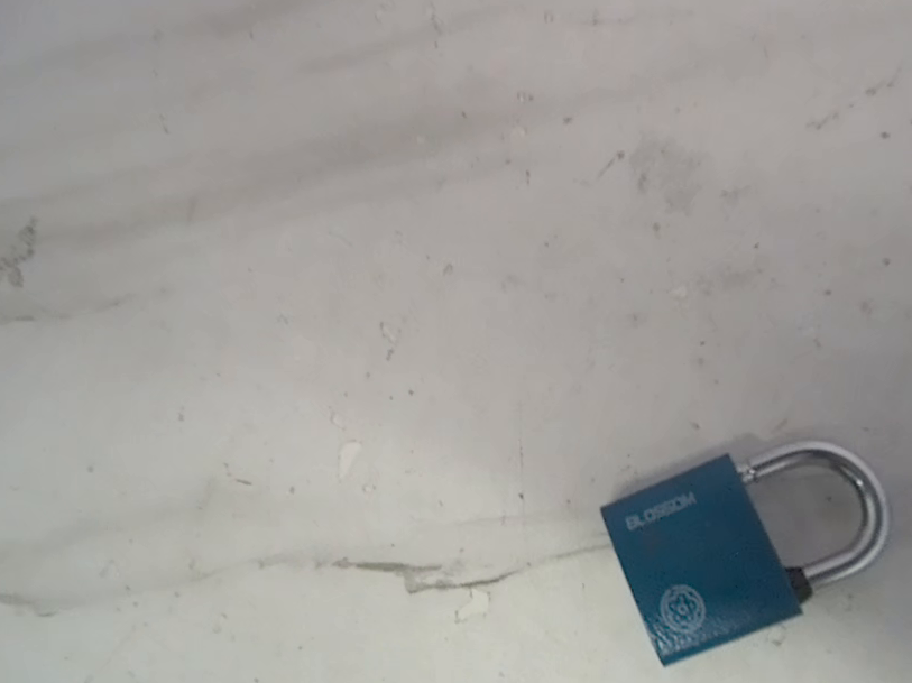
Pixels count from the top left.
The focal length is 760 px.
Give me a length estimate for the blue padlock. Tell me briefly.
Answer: I'd say 6.4 centimetres.
